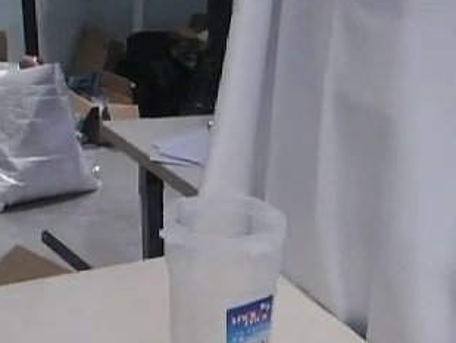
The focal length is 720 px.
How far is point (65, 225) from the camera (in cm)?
281.7
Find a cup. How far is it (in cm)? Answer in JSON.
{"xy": [214, 330], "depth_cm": 49.7}
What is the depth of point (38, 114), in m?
2.89
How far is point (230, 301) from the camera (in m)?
0.49
